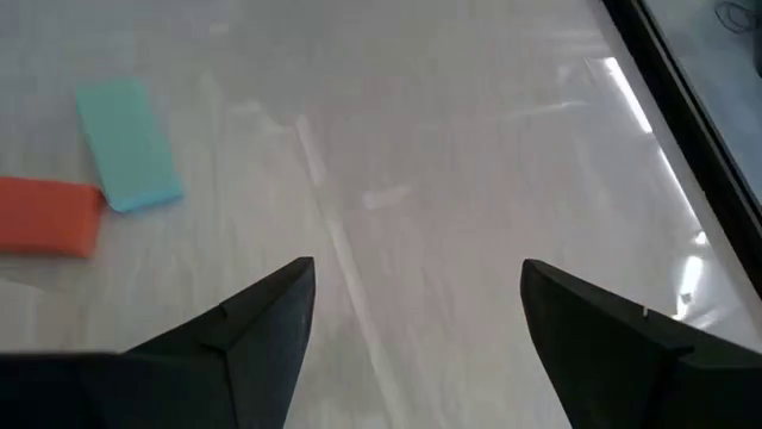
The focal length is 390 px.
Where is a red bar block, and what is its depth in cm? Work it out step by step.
Position in the image: (51, 209)
Edge pixels: (48, 254), (52, 181)
Span in the image = sqrt((52 - 48)**2 + (254 - 181)**2) = 73 px
Real span ~ 3.1 cm
Depth = focal length * real span / span in the image = 390 * 3.1 / 73 = 16.6 cm
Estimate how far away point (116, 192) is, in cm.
17.2
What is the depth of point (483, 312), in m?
0.222
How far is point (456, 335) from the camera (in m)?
0.213
